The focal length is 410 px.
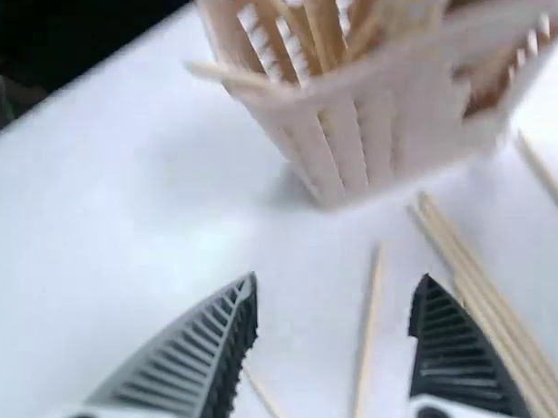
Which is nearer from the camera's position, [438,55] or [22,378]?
[438,55]

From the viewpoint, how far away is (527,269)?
273 millimetres

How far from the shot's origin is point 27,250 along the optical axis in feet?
1.276

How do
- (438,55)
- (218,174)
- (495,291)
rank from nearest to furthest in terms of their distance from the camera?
(438,55), (495,291), (218,174)

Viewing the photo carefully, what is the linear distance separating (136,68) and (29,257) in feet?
0.695

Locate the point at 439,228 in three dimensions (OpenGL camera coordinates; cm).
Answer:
(11.6, -1.4, -29.6)

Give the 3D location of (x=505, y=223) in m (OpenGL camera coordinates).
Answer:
(0.157, -0.010, -0.285)

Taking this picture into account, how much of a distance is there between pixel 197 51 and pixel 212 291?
238 mm

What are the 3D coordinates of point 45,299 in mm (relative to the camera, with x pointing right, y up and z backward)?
(-208, -81, -368)

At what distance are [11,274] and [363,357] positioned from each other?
0.328 metres

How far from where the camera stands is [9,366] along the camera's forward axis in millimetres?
358

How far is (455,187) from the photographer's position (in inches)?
11.88

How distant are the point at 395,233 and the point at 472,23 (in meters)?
0.175

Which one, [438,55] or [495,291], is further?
[495,291]

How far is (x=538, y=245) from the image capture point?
0.276 m

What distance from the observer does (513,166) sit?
295 millimetres

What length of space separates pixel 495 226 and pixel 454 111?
10.9cm

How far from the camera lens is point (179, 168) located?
370 millimetres

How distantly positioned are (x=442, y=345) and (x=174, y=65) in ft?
1.271

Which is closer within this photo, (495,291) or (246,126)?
(495,291)

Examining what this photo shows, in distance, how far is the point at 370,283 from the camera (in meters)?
0.296

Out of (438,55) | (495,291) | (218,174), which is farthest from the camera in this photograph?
(218,174)

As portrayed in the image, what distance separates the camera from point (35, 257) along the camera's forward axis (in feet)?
1.259
